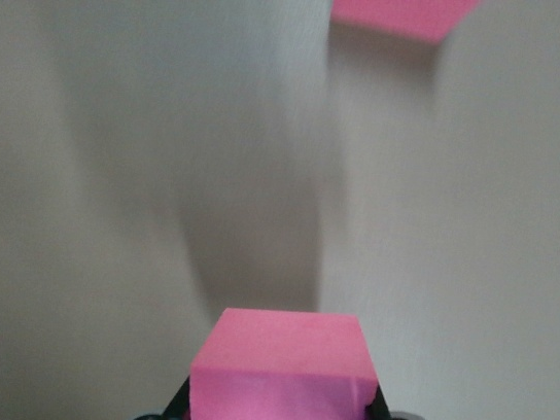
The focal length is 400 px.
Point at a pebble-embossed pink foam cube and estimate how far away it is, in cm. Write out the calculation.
Position in the image: (283, 381)
Edge pixels: (190, 401), (369, 402)
Apparent size = sqrt((369 - 190)**2 + (402 - 401)**2) = 179 px
Physical size ~ 5.7 cm
Depth = focal length * physical size / apparent size = 400 * 5.7 / 179 = 12.7 cm
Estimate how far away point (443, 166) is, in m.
0.23
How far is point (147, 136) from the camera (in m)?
0.22
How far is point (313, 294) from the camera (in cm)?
23.9
